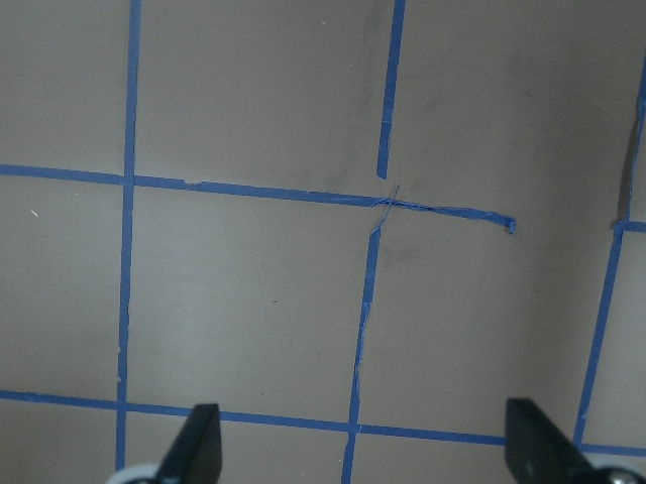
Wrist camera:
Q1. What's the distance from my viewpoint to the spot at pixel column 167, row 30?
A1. 43.3 centimetres

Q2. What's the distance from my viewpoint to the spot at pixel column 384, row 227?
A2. 45.9 centimetres

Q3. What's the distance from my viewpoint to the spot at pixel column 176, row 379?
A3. 48.8 centimetres

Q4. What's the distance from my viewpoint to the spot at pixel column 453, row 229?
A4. 45.9 centimetres

